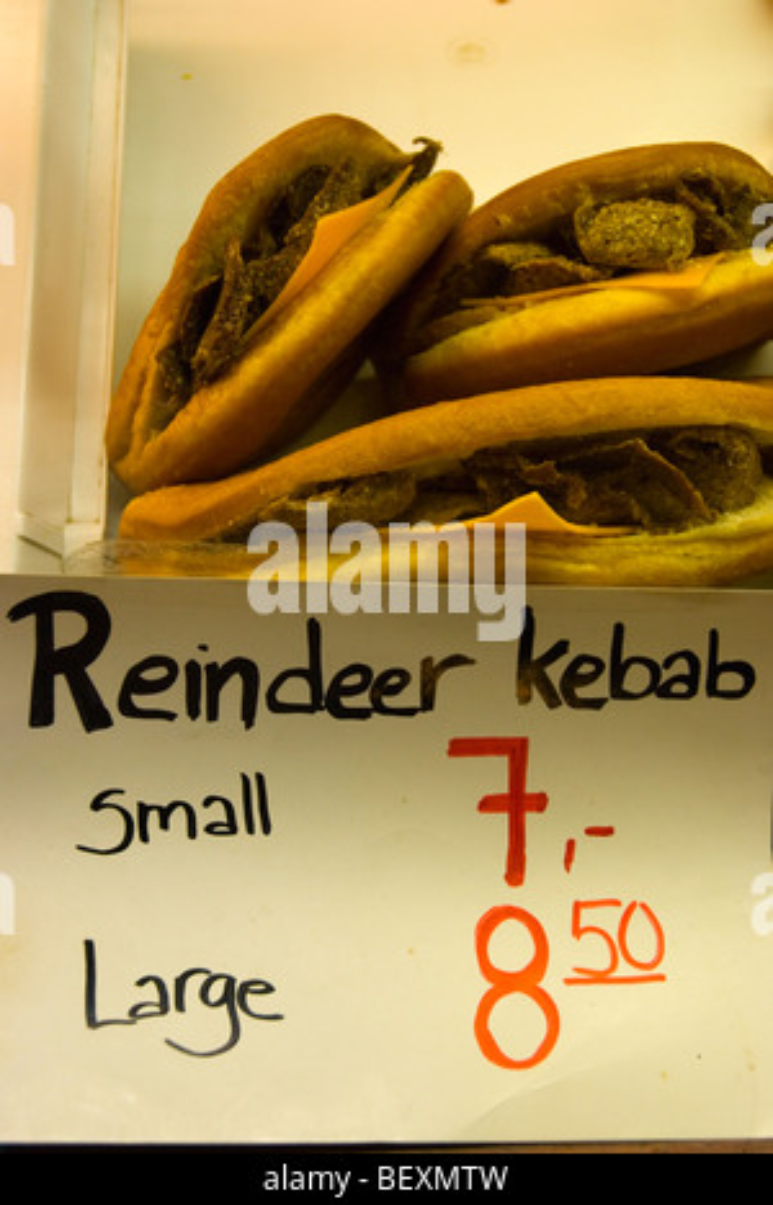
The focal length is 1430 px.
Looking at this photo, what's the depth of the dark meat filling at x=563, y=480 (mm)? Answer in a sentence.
It's 486 mm away.
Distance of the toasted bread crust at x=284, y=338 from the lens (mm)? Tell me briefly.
502 mm or so.
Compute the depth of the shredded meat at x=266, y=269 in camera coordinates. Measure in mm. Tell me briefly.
Looks like 518 mm.
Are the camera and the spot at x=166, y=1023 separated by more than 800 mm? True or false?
False.
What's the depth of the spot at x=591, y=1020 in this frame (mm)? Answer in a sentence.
It's 507 mm away.
